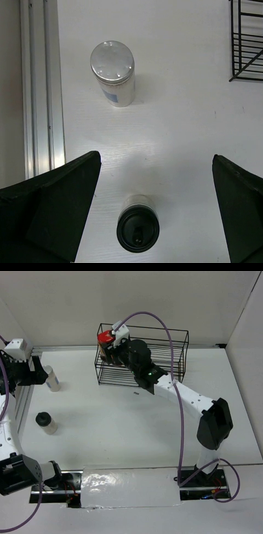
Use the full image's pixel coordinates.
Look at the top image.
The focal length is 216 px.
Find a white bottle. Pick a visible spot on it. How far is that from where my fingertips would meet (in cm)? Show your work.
Where the fingertips would meet: pixel (155, 157), depth ≈ 14.9 cm
White bottle: pixel (113, 71), depth ≈ 28.3 cm
Ahead = object depth - fingertip depth = 28.3 - 14.9 = 13.4 cm
Right of the fingertips ≈ -6.0 cm
Down from the fingertips ≈ -9.8 cm
Straight-line distance = √(ahead² + right² + down²) = √(13.4² + (-6.0)² + (-9.8)²) = 17.7 cm
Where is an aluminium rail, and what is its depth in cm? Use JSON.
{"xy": [40, 87], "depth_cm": 43.1}
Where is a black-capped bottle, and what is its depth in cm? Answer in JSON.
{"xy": [137, 230], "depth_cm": 30.0}
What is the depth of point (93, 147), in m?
0.414
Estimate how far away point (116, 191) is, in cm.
40.9
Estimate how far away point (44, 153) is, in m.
0.413
